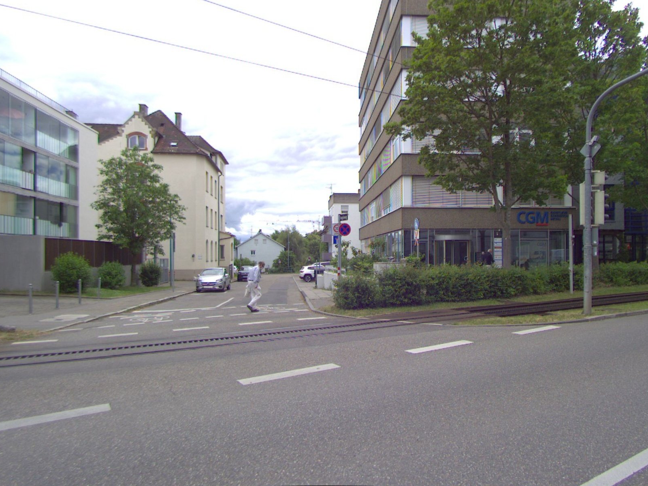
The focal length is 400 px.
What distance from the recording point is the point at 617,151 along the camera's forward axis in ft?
61.8

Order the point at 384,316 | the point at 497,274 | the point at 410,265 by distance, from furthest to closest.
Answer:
1. the point at 497,274
2. the point at 410,265
3. the point at 384,316

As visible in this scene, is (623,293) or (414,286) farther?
(623,293)

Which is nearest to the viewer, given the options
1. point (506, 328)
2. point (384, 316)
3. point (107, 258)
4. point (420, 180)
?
point (506, 328)

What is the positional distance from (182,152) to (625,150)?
3536cm

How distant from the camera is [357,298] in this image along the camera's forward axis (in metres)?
12.0

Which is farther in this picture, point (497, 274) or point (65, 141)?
point (65, 141)

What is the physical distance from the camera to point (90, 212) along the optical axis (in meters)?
31.9

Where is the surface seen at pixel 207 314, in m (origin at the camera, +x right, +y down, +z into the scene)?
(-3.32, 1.94, 11.39)

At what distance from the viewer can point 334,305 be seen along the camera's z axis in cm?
1215

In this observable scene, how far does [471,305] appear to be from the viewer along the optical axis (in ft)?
41.2

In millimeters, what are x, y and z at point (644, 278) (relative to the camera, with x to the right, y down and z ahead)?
(16321, 1719, 20001)

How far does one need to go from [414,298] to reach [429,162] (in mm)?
6891

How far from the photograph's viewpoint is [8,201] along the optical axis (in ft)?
75.9

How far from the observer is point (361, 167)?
44553 millimetres

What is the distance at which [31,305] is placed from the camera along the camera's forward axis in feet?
43.9

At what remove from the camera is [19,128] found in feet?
81.1

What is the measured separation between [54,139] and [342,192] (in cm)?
3910

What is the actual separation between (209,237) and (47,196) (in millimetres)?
18041

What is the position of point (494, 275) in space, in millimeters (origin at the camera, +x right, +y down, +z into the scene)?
(6320, 1161, 14615)

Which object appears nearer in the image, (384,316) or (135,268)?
(384,316)

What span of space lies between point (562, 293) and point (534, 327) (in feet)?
29.9

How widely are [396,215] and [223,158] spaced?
32.5m
